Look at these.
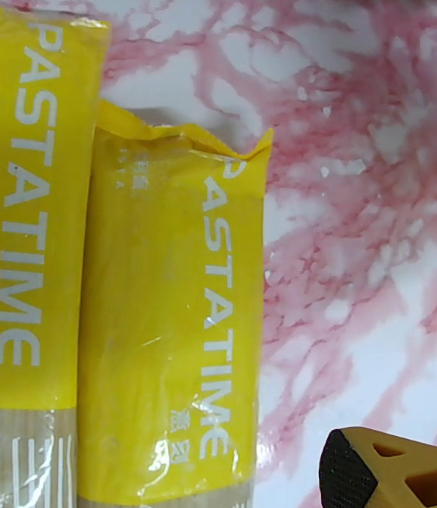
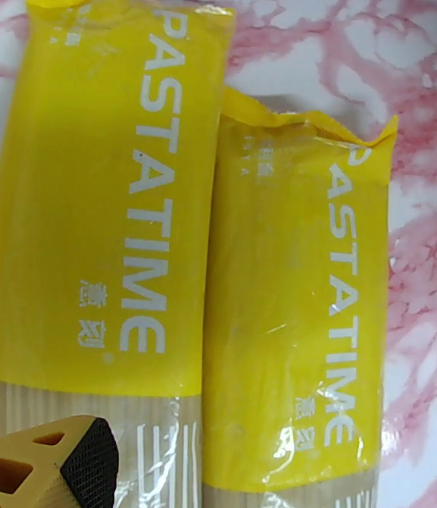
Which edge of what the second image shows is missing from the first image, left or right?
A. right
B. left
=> B
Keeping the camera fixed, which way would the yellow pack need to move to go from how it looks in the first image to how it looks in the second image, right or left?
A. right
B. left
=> A
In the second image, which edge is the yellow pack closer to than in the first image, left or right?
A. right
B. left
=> A
